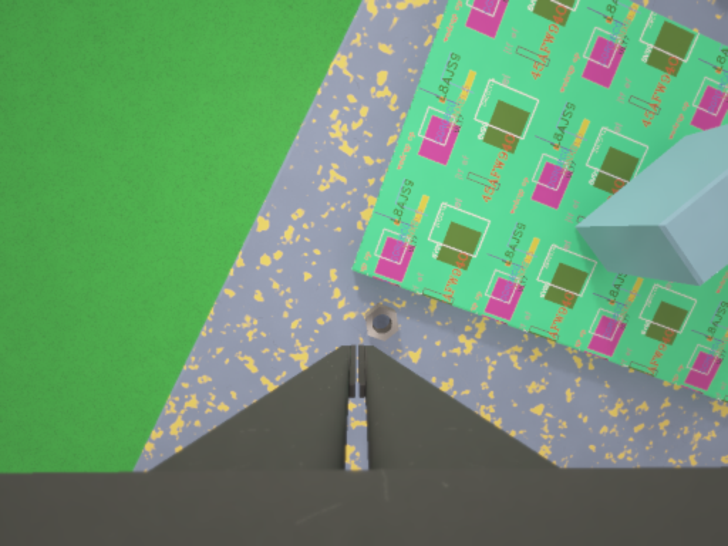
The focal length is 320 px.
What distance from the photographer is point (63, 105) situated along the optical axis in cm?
89.8

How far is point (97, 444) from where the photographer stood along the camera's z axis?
40.70 inches

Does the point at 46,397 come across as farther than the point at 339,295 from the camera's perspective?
Yes

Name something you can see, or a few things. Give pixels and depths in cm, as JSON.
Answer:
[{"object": "book", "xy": [541, 165], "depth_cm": 15.3}, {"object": "nut", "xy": [384, 330], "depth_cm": 16.7}, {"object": "block", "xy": [668, 215], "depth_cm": 11.5}]

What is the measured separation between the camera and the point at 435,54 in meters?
0.145

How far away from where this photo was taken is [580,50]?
0.483 ft

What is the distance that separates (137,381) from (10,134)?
79.9cm

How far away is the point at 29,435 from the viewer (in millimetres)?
1020

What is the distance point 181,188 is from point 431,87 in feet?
3.259

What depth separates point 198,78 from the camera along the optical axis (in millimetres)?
905

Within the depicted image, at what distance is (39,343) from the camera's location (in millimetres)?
982

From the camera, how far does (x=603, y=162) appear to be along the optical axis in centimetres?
15.4

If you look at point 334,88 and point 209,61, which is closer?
point 334,88

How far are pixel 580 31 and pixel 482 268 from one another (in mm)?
116

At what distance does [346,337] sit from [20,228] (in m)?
1.271

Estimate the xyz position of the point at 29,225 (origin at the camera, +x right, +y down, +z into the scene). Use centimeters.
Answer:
(-98.6, -14.0, 93.6)

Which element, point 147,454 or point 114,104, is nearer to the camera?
point 147,454

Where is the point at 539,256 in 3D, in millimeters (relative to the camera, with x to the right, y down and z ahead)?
(88, -8, 159)
